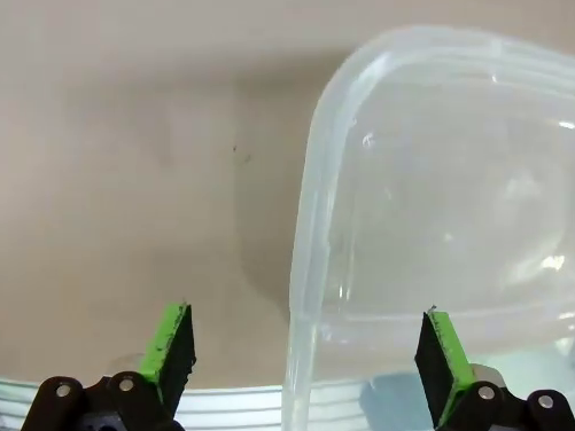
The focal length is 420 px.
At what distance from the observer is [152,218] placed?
8.24 inches

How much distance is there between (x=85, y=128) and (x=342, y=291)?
6.61 inches

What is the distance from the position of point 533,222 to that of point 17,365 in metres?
0.36

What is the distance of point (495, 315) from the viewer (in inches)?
10.58

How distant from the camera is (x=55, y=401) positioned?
0.279 feet

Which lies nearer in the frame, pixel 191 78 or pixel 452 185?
pixel 191 78

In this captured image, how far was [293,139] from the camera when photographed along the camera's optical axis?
0.21 m

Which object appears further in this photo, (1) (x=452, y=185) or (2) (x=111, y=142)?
(1) (x=452, y=185)

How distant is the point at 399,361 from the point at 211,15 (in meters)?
0.24

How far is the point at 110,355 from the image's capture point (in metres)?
0.23

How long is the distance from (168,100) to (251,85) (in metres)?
0.04

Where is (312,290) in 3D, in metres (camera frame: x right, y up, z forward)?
(0.015, -0.043, 0.238)

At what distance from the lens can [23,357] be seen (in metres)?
0.23

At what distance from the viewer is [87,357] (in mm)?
234

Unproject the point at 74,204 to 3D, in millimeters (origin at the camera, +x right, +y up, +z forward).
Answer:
(-113, 6, 200)

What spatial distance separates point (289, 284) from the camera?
0.23 meters
